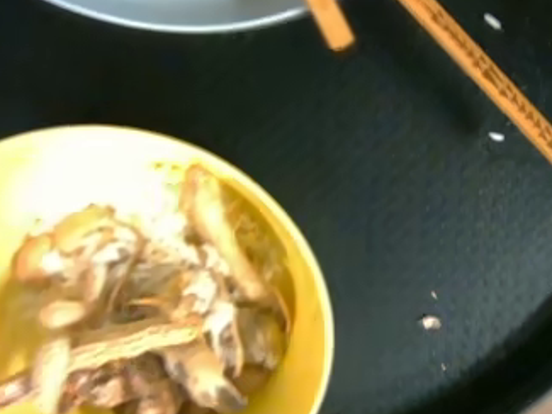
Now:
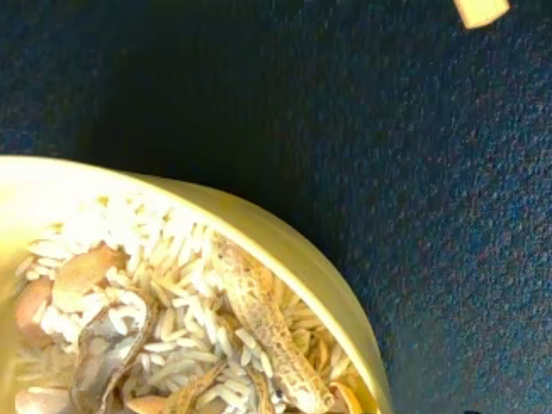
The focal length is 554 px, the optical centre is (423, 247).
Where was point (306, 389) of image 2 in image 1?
[251, 281]
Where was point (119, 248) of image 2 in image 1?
[106, 206]
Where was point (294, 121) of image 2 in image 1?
[224, 114]
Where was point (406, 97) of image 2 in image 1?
[297, 95]
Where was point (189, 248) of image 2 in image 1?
[159, 199]
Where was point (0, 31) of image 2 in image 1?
[2, 61]
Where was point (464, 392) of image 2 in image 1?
[352, 287]
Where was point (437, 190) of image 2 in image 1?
[321, 153]
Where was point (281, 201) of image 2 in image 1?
hidden
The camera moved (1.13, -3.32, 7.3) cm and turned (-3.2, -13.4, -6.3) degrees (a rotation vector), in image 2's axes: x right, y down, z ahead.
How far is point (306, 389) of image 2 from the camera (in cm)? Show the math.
Same point in image 1: (251, 281)
Lens distortion: small
Without the rotation = (251, 281) rotated by (3.2, 13.4, 6.3) degrees = (385, 238)
Disparity in y = 238 - 389 = -151 px
Pixels from centre = 238 - 247 = -9 px
Depth = (focal length × move down - pixels from centre × move ahead) / disparity = (554 × (-3.32) - (-9) × 7.3) / (-151) = (-1839.28 - (-65.7)) / (-151) = -1773.58 / (-151) = 11.7 cm
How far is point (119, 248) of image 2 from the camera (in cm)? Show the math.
Same point in image 1: (106, 206)
Lens distortion: small
Without the rotation = (106, 206) rotated by (3.2, 13.4, 6.3) degrees = (266, 155)
Disparity in x = 266 - 119 = 147 px
Pixels from centre = 266 - 423 = -157 px
Depth = (focal length × move right - pixels from centre × move ahead) / disparity = (554 × 1.13 - (-157) × 7.3) / 147 = (626.02 - (-1146.1)) / 147 = 1772.12 / 147 = 12.1 cm
